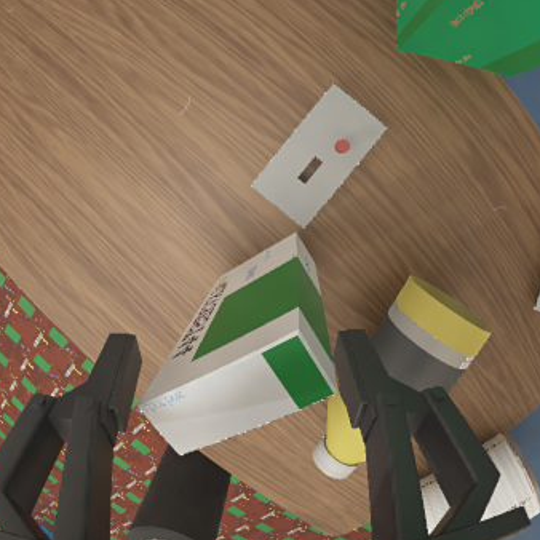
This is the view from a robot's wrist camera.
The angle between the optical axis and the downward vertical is 17°.
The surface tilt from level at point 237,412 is 0°.
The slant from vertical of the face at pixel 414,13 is 0°.
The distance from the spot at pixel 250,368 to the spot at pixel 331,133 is 13.6 centimetres.
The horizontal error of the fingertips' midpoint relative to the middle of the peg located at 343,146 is 8.0 centimetres.
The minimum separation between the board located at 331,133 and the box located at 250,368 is 0.5 centimetres.
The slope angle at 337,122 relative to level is 0°.
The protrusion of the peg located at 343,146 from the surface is 0.9 centimetres.
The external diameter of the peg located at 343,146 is 0.7 centimetres.
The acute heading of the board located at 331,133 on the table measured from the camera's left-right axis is 51°.
